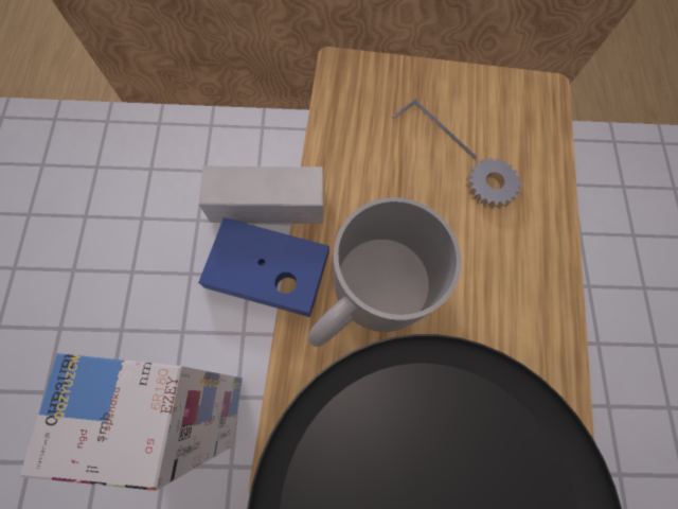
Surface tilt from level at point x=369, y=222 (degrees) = 89
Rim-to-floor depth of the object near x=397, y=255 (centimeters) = 5.8
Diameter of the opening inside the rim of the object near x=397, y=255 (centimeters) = 6.5
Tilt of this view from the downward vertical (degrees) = 18
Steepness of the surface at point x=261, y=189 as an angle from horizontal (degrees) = 0
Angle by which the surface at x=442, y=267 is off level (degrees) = 89
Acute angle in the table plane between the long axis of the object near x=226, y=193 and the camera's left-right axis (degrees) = 0
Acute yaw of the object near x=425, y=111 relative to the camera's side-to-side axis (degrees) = 49
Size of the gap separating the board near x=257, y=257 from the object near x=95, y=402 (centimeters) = 4.8
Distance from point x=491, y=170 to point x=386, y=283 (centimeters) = 11.6
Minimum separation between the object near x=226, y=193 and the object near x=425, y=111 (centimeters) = 8.2
